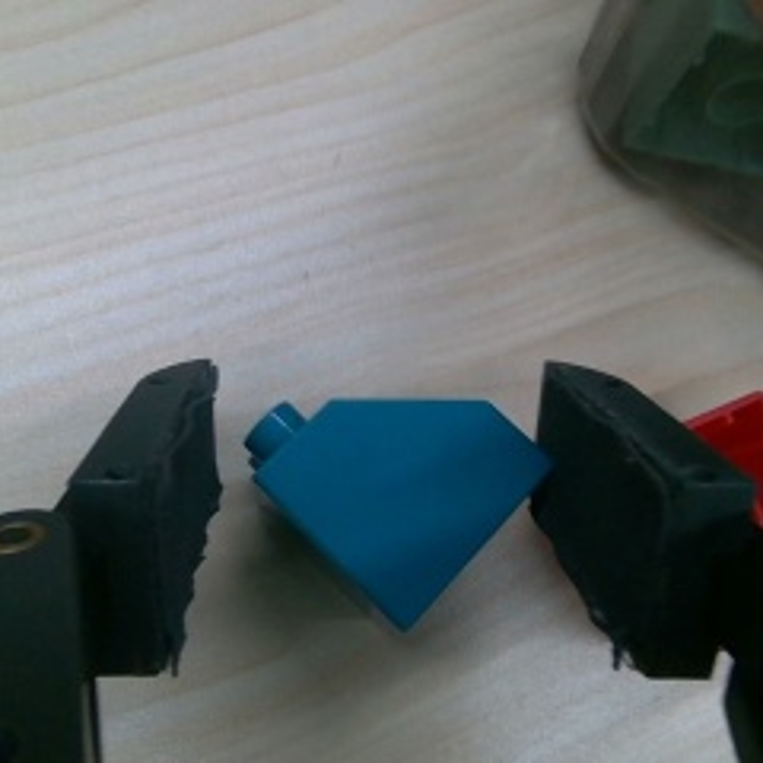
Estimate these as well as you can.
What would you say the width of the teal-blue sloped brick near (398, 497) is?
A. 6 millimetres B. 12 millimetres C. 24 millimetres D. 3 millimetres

C.

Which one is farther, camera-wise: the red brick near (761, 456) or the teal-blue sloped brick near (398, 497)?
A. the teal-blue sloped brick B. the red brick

B.

